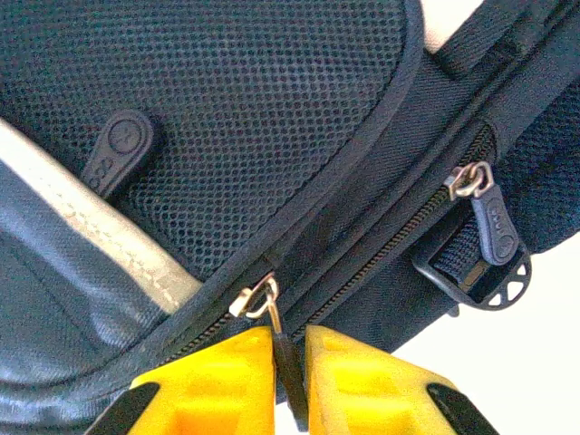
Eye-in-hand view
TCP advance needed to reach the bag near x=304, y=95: 33 millimetres.
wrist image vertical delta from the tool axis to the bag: Up 58 millimetres.
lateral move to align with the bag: Right 3 millimetres.
